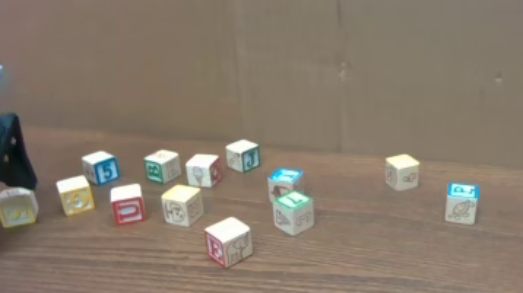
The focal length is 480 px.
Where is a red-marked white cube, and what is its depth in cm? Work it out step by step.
Location: (127, 200)
Edges: (124, 185), (131, 222)
Size in pixels = sqrt((131 - 124)^2 + (222 - 185)^2) = 38 px
True size: about 4.0 cm
Depth = focal length * true size / size in pixels = 480 * 4.0 / 38 = 50.5 cm
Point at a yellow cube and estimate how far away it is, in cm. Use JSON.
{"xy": [16, 204], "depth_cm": 49.0}
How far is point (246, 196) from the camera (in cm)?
54.1
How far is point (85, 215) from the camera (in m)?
0.512
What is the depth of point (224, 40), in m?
0.635
